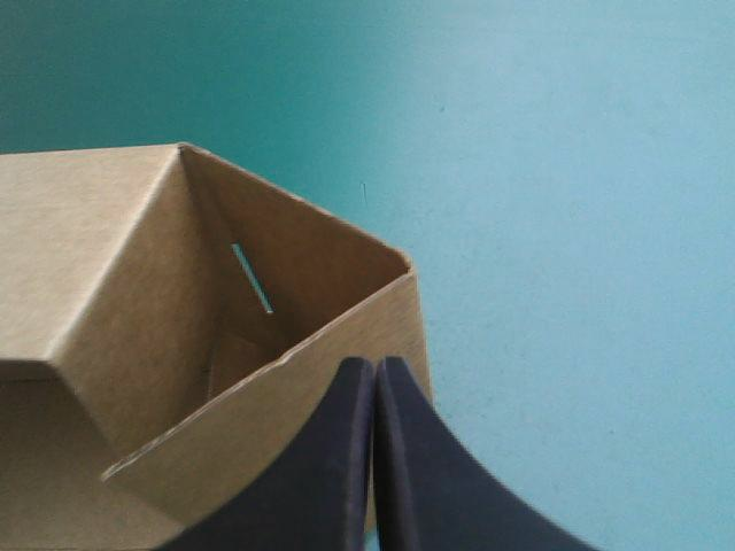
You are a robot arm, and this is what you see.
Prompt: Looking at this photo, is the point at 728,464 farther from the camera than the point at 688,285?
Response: no

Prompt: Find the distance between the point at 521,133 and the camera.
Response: about 41.9 centimeters

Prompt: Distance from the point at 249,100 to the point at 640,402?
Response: about 35.6 centimeters

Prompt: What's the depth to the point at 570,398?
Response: about 32.8 centimeters

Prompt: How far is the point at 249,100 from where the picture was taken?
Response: about 46.7 centimeters

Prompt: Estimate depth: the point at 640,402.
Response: about 32.2 centimeters

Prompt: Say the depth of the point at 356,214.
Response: about 40.4 centimeters

